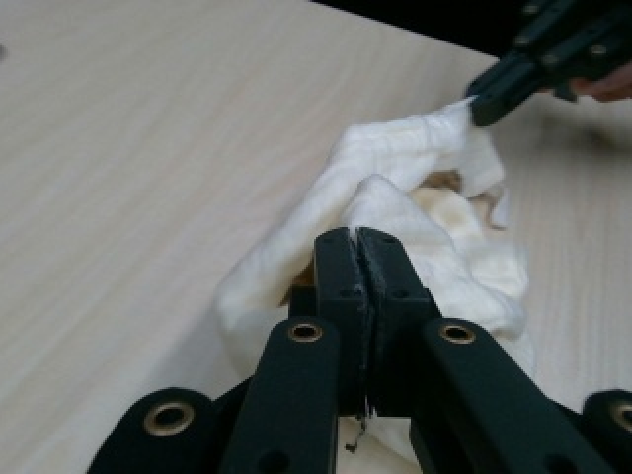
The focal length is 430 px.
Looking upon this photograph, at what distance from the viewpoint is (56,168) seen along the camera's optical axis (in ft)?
0.835

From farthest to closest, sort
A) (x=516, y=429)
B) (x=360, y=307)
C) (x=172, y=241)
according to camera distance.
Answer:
(x=172, y=241) → (x=360, y=307) → (x=516, y=429)

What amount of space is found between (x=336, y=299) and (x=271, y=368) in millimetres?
21

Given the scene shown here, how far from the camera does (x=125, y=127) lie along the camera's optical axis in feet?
0.937

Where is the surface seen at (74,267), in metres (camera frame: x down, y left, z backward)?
(0.015, 0.121, -0.213)

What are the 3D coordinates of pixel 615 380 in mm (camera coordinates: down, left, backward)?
(70, -146, -207)

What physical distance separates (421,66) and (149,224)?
0.909 ft

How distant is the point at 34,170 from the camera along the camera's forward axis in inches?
9.92

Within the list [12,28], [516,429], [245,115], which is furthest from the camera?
[12,28]

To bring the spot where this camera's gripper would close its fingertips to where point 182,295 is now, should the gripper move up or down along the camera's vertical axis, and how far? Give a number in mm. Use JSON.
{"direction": "down", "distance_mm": 21}

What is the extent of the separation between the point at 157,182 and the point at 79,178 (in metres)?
0.044

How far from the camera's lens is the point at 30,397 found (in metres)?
0.173

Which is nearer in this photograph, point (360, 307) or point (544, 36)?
point (360, 307)

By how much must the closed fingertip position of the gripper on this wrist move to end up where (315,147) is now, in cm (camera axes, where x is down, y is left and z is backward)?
(-6.9, 1.0, -17.9)

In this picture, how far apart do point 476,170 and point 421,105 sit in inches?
4.39

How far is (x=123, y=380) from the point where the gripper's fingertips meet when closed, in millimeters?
126

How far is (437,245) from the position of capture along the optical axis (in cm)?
15.2

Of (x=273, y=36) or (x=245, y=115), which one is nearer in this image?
(x=245, y=115)

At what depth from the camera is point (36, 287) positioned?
0.204m

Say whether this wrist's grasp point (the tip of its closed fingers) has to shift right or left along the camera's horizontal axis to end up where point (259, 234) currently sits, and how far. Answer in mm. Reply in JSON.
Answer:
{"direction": "left", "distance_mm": 41}

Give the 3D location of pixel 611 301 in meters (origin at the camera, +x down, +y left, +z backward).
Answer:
(0.036, -0.165, -0.237)

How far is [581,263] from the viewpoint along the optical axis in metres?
0.252

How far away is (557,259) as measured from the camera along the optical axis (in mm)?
252

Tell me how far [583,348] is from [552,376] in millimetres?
28

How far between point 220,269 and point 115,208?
0.074m

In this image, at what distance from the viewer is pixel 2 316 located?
0.634 ft

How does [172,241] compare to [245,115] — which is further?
[245,115]
